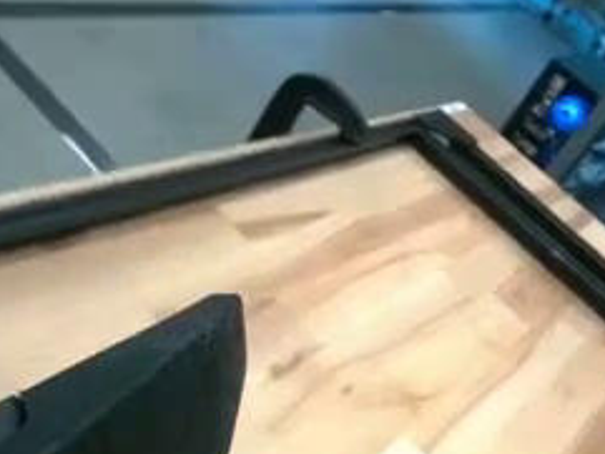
### From where this photo was taken, how far away is point x=209, y=242?
[A] 0.60 meters
[B] 0.30 meters
A

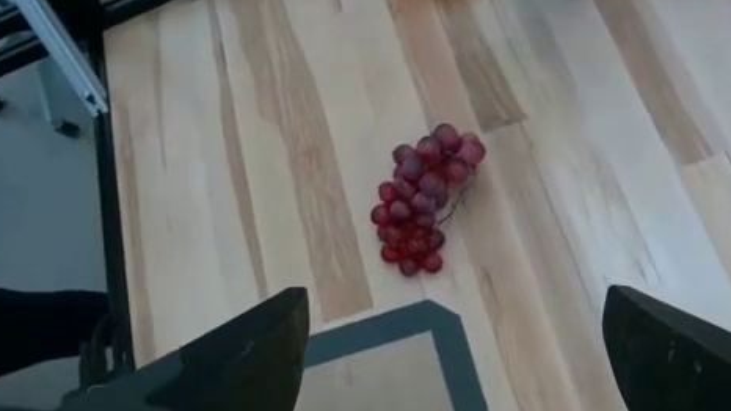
### From where this photo was taken, how far away is point x=727, y=134?
[A] 0.61 meters
[B] 0.38 meters
B

